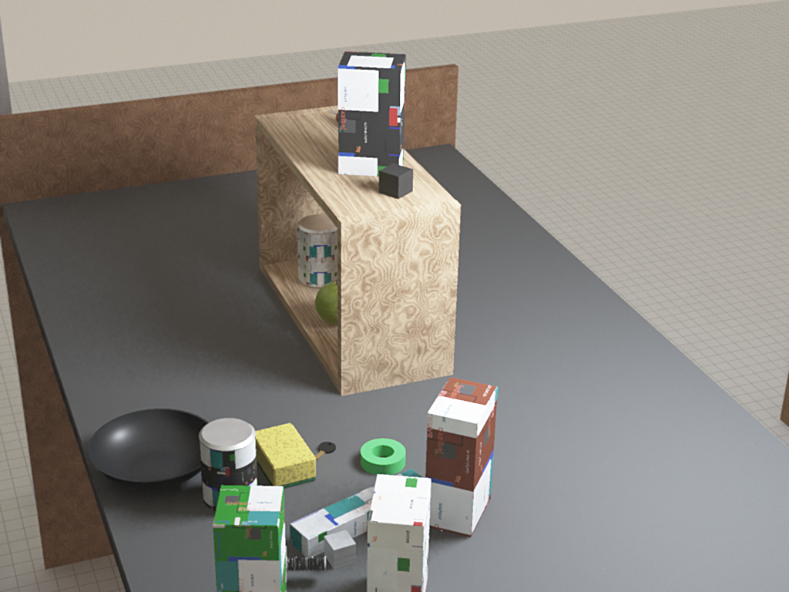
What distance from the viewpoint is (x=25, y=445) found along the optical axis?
138.88 inches

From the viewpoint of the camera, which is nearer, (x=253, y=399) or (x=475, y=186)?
(x=253, y=399)

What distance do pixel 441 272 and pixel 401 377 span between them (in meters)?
0.183

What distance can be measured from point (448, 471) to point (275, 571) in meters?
0.318

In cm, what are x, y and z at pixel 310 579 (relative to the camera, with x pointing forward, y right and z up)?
(170.8, -10.5, -35.5)

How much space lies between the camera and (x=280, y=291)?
2.336m

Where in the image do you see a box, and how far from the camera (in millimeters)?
(461, 455), 1730 millimeters

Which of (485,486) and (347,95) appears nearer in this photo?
(485,486)

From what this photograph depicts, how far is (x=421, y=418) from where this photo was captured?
2.030m

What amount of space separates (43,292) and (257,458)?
0.650 meters

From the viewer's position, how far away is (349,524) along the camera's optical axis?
176.5cm

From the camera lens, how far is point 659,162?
17.284ft

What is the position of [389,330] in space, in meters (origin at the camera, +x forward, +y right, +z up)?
(2.058, -0.008, -0.052)

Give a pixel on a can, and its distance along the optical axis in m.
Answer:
(226,457), 1.771 m

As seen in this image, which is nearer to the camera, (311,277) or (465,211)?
(311,277)

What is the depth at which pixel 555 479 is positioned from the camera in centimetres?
190.1

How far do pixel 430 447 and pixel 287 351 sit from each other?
1.687 ft

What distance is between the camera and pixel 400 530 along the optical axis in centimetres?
156.4

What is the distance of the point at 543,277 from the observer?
2435mm
